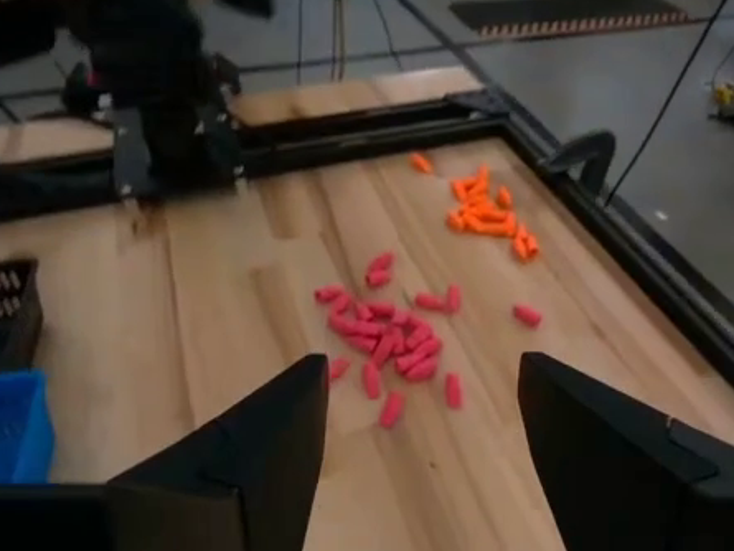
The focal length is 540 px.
1. How far does the red-pink crayons at [386, 332] lie from the point of view of this shot?
About 41.5 centimetres.
2. How far away does pixel [675, 388] sit from the point where this was shot?
About 39.7 centimetres.
3. Given pixel [465, 25] and pixel [497, 503], return the one farther from the camera.
Pixel [465, 25].
